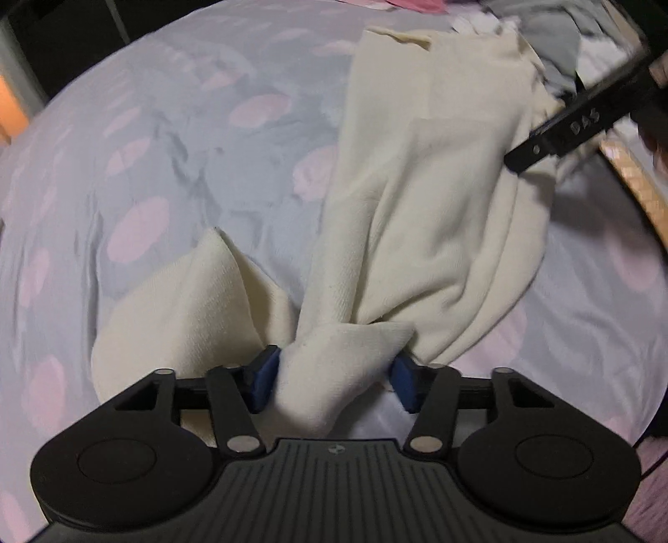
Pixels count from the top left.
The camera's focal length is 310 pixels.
The bed cover @ (167, 166) appears at a camera distance of 26 cm.
Comparing how far the surface at (94, 114) and the cream shirt @ (434, 187) are from the camera, the farther is the surface at (94, 114).
Checking the surface at (140, 225) against the surface at (141, 49), the farther from the camera turns out to be the surface at (141, 49).
In camera coordinates, the surface at (87, 246) has a depth of 23 cm.
Looking at the surface at (507, 73) and the surface at (222, 301), the camera sits closer to the surface at (222, 301).
The real-world distance between the surface at (87, 246) and the bed cover @ (167, 166) is approximately 11 cm.
The camera sees the surface at (431, 151) at a depth of 18 cm.
